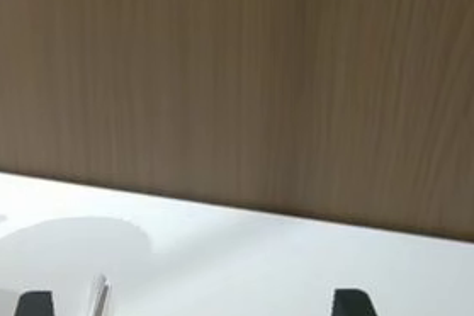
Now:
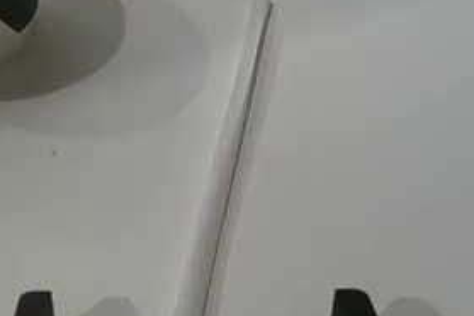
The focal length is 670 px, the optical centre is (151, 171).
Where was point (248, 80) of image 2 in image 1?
out of view
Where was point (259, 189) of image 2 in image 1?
out of view
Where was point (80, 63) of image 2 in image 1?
out of view
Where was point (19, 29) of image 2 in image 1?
out of view
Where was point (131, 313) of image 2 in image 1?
out of view
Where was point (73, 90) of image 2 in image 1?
out of view
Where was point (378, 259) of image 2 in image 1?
out of view
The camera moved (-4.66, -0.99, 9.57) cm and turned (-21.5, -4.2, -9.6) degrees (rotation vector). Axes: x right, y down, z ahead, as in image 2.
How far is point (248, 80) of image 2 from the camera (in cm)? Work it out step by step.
Match in image 1: out of view, so can't triangulate
Depth by eye ≈ 25.6 cm
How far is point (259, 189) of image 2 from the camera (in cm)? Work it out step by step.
Match in image 1: out of view, so can't triangulate
Depth by eye ≈ 22.3 cm
